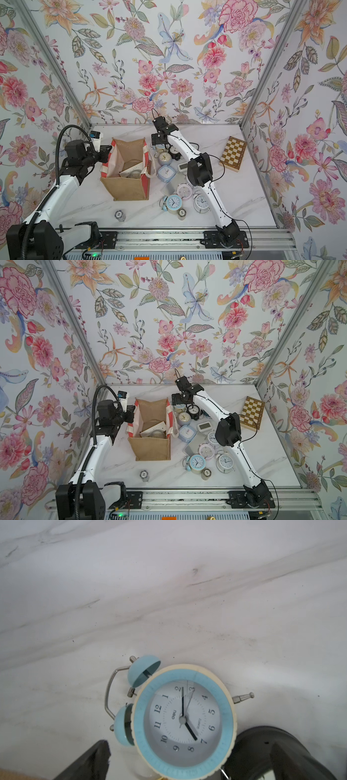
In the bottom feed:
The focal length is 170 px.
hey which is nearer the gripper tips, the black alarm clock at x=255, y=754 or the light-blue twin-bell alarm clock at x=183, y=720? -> the light-blue twin-bell alarm clock
